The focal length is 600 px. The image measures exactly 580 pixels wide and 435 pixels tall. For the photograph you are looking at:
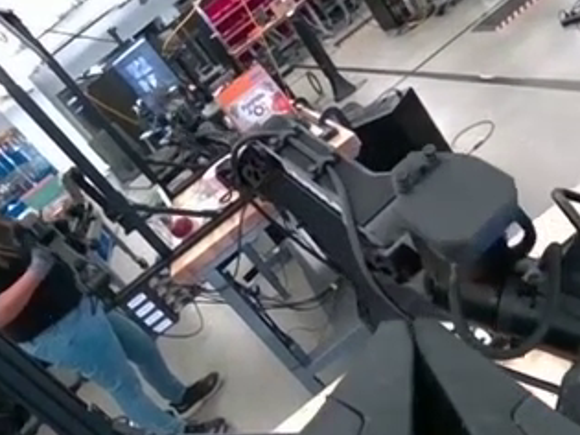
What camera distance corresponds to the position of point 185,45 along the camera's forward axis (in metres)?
4.95

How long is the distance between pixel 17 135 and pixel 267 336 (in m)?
3.31

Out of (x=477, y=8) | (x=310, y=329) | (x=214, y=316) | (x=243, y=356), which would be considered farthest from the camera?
(x=477, y=8)

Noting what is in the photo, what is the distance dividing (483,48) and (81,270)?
3.62 metres

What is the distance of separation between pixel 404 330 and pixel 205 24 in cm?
515.9

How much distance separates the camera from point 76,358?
2.35 metres

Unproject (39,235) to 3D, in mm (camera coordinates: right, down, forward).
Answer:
(-903, 66, 2267)

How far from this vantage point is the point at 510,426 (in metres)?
0.06

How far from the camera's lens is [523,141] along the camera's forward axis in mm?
3061

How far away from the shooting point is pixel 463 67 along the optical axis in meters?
4.55

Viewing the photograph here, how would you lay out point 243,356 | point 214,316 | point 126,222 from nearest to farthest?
point 126,222
point 243,356
point 214,316

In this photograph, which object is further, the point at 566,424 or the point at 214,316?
the point at 214,316

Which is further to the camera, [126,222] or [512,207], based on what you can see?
[126,222]

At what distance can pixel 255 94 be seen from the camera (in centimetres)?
219.9

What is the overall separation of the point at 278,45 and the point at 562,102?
2.71 metres

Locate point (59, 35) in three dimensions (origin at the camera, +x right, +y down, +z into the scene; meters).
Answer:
(-1.693, -1.342, 4.688)

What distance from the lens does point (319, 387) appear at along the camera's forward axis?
2303mm

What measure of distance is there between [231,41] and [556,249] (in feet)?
16.26

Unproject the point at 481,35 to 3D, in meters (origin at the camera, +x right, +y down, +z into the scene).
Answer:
(1.599, -1.508, 4.924)

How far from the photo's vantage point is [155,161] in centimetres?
325.5

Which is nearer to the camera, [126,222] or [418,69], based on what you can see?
[126,222]

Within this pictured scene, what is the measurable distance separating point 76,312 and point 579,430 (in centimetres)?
235.1

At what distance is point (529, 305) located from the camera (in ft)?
1.14
